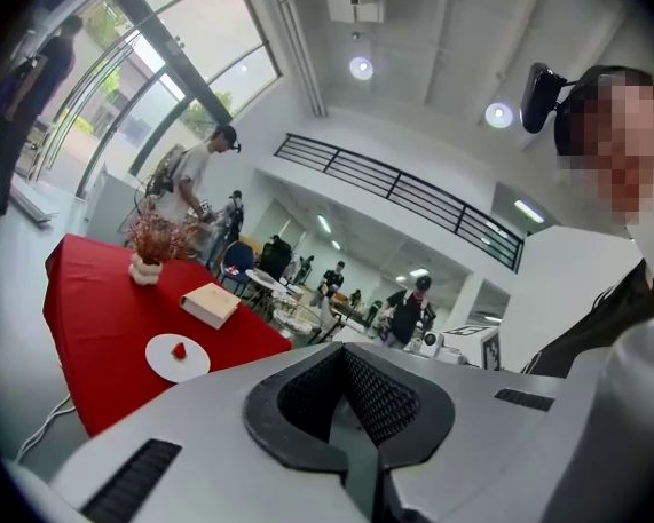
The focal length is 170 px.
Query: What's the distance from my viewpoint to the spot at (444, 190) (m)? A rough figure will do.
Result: 3.0 m.
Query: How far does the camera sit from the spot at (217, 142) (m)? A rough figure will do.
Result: 1.3 m.
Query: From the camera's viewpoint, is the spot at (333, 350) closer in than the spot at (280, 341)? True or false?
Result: True.
